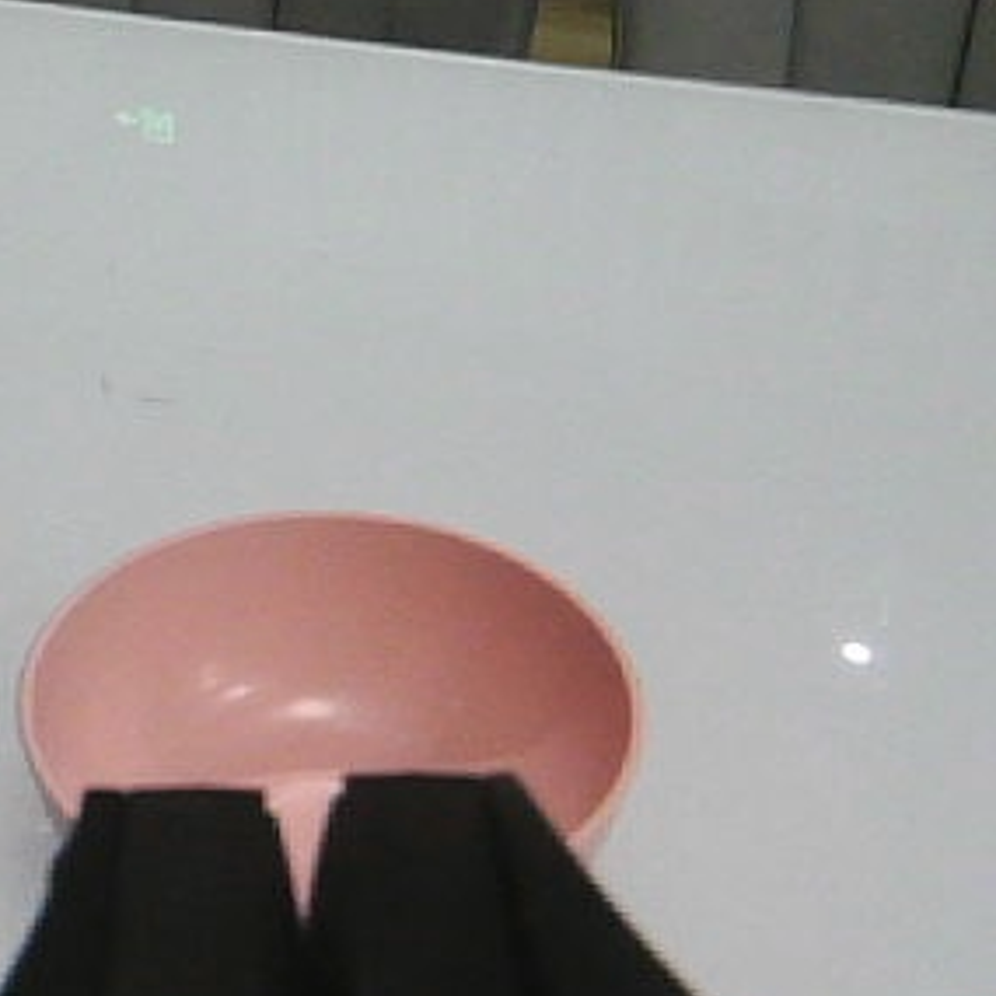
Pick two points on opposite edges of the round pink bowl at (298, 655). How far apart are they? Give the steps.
Real size ~ 13.6 cm
Edges: (29, 747), (619, 652)
Size in the image = sqrt((619 - 29)**2 + (747 - 652)**2) = 598 px
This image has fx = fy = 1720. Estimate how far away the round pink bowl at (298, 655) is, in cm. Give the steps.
Depth = focal length * real size / size in the image = 1720 * 13.6 / 598 = 39.1 cm
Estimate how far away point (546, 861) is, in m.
0.10
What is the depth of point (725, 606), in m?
0.49
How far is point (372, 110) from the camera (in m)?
0.84
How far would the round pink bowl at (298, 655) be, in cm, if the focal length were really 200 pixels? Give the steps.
Depth = focal length * real size / size in the image = 200 * 13.6 / 598 = 4.5 cm
